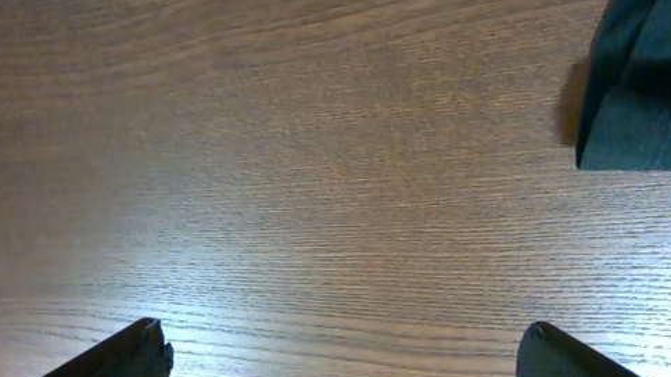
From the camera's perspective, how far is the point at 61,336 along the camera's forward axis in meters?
0.331

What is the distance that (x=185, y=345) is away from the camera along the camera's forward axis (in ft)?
0.959

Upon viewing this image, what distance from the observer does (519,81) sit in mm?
180

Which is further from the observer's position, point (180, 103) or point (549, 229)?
point (180, 103)

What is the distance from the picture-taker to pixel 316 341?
0.257m

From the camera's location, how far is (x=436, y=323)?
0.228 m

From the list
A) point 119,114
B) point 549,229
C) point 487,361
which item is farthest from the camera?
point 119,114

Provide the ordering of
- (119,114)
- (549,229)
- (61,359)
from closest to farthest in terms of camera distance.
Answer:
1. (549,229)
2. (119,114)
3. (61,359)

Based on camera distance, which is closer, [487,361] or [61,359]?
[487,361]

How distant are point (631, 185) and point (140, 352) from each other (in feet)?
0.609

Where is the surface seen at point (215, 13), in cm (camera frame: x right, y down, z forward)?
(-5.7, -8.4, 21.3)

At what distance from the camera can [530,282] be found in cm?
20.5

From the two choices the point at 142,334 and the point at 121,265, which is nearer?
the point at 142,334

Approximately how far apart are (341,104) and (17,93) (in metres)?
0.205

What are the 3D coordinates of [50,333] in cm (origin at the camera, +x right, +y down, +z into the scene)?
(-21.0, 10.7, 33.5)

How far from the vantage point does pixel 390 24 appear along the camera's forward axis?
189 mm

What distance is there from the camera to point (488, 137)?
19.1cm

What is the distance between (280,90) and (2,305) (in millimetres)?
293

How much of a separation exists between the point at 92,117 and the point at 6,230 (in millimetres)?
127

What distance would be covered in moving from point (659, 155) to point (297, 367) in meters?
0.212

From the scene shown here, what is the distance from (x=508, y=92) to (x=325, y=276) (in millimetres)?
129

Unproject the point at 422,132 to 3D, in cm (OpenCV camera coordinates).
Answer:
(3.9, -2.5, 19.9)

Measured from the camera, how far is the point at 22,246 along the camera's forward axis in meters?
0.313
